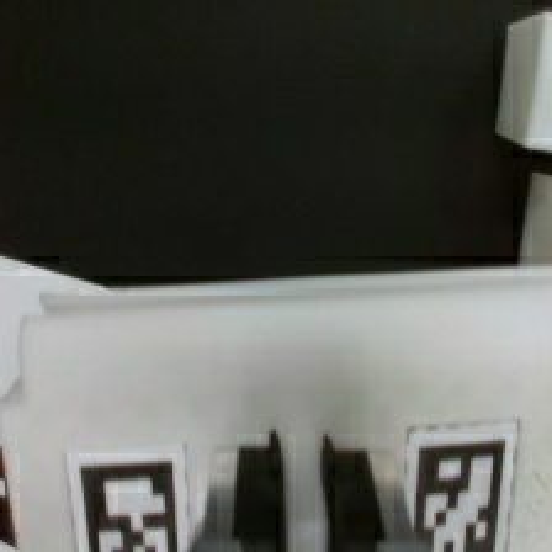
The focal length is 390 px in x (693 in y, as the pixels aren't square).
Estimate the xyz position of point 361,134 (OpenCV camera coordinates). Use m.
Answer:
(0.031, -0.029, 0.148)

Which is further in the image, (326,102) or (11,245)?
(11,245)

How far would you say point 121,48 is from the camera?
163 mm

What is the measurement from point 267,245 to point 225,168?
0.025 meters

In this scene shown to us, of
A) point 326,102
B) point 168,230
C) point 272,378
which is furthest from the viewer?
point 168,230

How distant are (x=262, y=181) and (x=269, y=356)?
55mm

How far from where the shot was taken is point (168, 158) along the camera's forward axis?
16.6 cm

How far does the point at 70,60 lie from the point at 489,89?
0.168 metres

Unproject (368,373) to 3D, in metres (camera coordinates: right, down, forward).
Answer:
(0.027, 0.017, 0.118)

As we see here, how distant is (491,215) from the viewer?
142 mm

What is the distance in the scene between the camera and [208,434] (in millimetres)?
120

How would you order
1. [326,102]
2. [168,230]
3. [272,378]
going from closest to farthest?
[272,378] → [326,102] → [168,230]

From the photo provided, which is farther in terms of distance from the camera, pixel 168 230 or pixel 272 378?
pixel 168 230

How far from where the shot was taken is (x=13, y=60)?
6.92 inches

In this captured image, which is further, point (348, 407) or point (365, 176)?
point (365, 176)

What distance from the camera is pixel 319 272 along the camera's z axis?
0.159 metres

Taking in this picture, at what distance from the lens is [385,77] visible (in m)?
0.143

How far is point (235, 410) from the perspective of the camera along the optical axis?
0.119 m

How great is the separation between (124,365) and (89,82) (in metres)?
0.089

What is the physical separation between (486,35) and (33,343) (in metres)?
0.155

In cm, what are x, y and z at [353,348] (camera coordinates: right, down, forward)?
(2.2, 1.3, 11.6)

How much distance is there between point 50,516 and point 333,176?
117 mm

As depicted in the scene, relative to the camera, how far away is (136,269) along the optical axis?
17.8 centimetres
